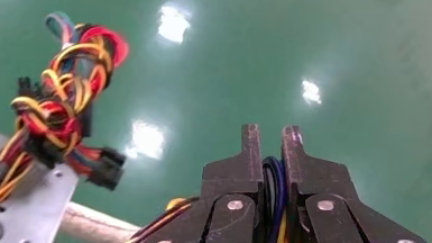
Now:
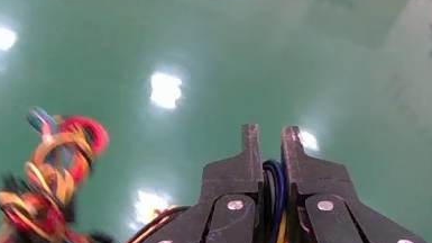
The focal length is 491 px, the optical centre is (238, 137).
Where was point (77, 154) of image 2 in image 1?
[96, 66]
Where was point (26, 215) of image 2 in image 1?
[41, 121]
